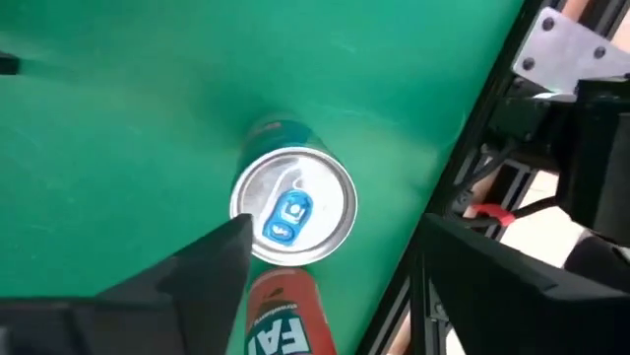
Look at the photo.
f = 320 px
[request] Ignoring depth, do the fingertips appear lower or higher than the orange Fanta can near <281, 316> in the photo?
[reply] Higher.
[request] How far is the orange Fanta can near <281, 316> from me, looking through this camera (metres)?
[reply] 0.231 m.
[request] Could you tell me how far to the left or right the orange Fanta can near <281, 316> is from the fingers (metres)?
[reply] 0.034 m to the left.
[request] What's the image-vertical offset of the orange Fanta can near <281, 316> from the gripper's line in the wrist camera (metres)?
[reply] 0.121 m down.
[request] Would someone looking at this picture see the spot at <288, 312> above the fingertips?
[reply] No.
